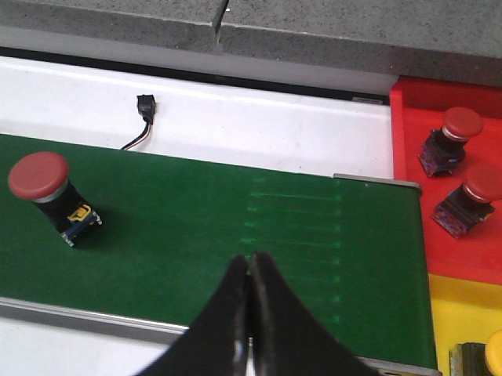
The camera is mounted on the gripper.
Please state the horizontal and vertical adjustment that aligns the gripper's axis with the yellow button at 494,345. (in centimeters) Leave out the unit. Use signs: + is right and down.
16.2, 12.6

Is the gap between the fingertips and the red tray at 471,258 smaller than 50 cm? Write 1 for yes and 0 for no.
1

Fingertips to the red button at 41,172, what's the distance, in centimeters? Leave out the unit.
19.7

